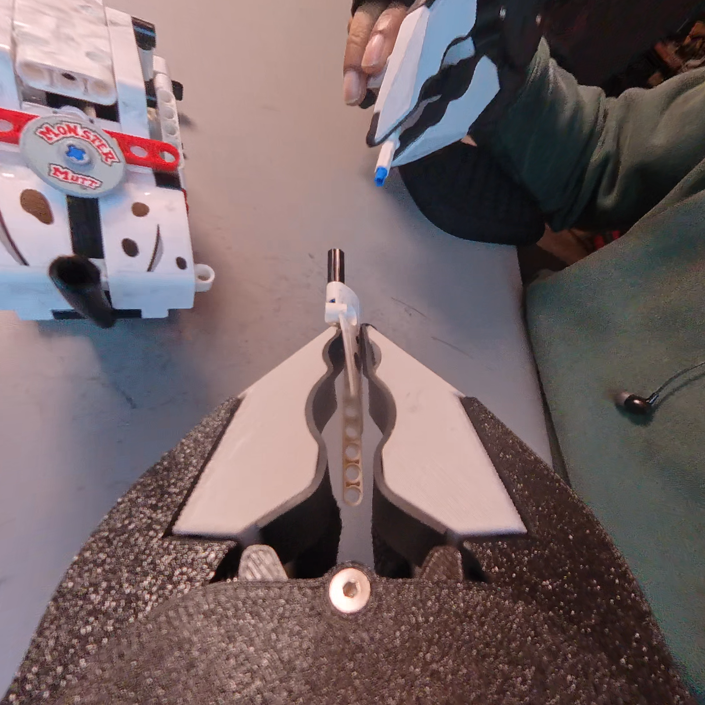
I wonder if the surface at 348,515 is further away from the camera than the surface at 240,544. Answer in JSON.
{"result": true}

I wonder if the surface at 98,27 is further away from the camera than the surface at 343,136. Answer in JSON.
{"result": false}

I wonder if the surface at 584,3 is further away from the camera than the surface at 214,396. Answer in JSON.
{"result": true}

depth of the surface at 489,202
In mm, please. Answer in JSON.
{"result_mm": 350}

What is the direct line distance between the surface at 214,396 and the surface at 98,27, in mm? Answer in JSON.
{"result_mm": 141}

